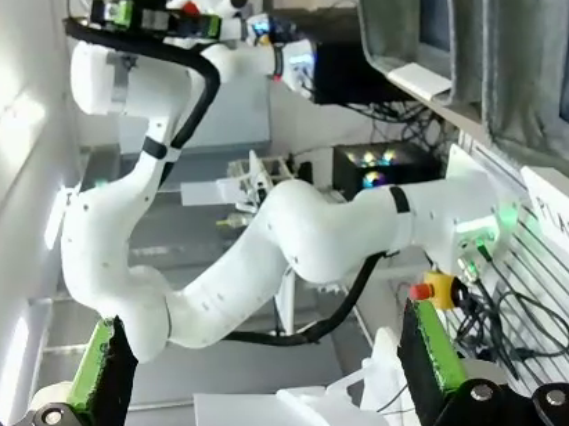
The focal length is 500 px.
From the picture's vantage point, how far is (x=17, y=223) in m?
3.227

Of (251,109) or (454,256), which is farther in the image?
(251,109)

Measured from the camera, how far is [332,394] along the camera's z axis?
111.0 centimetres

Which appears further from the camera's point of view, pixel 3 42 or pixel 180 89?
pixel 3 42

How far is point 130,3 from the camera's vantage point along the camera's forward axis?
18.58 inches

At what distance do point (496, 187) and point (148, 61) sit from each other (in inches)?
24.21

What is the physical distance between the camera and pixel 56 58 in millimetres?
4474

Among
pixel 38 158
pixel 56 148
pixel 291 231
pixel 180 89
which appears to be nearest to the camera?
pixel 180 89

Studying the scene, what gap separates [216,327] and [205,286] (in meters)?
0.070

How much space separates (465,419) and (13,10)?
4.252 metres

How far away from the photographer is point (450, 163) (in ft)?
3.150

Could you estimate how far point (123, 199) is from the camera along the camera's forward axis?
0.745 metres

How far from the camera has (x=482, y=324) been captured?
87.1cm

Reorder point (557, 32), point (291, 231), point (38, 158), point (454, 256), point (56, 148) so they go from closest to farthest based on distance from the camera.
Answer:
point (557, 32) < point (291, 231) < point (454, 256) < point (38, 158) < point (56, 148)

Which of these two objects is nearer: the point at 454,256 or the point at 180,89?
the point at 180,89

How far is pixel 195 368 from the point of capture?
3.421m

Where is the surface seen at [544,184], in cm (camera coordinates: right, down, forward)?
(24.3, -2.5, 42.7)

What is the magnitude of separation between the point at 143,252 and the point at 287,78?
9.487 feet

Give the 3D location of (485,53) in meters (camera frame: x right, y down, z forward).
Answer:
(0.206, -0.160, 0.467)

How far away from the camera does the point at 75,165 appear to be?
16.460ft

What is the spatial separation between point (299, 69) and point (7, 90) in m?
2.559

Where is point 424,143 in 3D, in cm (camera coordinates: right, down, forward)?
(71.6, -35.3, 249.1)

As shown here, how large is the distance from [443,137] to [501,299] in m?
1.663
